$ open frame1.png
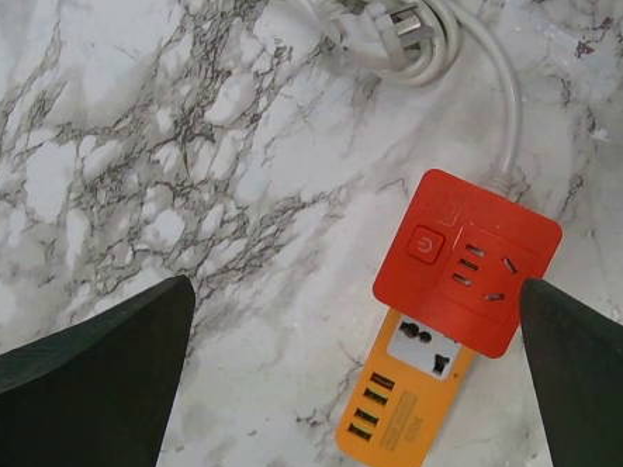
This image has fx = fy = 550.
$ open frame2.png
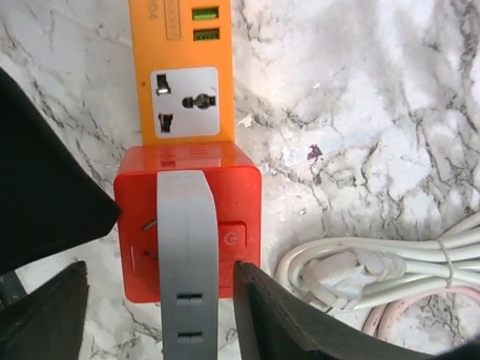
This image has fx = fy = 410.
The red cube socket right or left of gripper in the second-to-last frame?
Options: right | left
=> right
